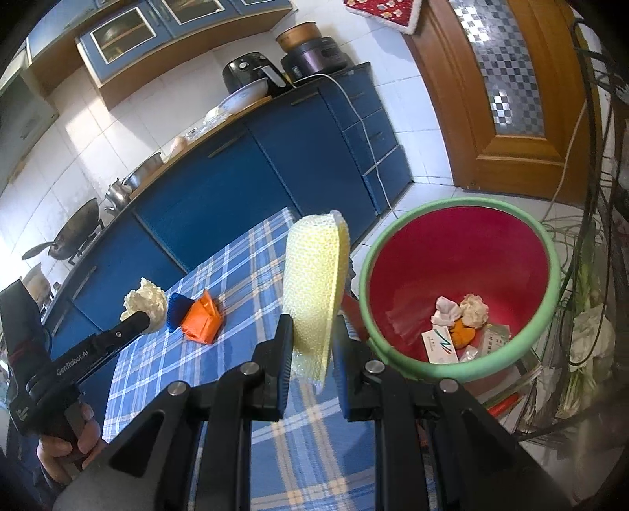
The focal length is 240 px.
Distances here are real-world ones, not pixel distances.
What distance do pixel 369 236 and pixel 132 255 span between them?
1.05 metres

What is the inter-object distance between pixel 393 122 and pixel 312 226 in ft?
4.43

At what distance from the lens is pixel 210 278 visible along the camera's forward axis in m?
0.45

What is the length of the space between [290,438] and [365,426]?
6.6 centimetres

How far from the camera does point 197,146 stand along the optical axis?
25.06 inches

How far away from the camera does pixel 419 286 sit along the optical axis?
389 mm

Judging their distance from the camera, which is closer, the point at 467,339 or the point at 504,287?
the point at 504,287

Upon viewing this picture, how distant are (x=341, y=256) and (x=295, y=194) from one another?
0.85 metres

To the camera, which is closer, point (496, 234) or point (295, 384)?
point (295, 384)

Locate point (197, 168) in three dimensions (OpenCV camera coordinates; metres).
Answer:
(-0.361, -0.291, 0.663)

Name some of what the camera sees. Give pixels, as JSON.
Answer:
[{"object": "wire rack", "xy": [590, 275]}, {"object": "yellow foam-net sleeve", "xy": [315, 283]}]

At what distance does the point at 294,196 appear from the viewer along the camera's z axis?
0.90 metres

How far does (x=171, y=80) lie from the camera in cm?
84.0

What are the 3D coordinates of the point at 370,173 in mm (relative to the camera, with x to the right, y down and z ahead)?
(291, -429, 1119)

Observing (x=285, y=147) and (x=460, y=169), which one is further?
(x=460, y=169)

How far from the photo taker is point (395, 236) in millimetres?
328

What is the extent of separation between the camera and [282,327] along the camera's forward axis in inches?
4.15

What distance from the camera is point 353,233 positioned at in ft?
3.76
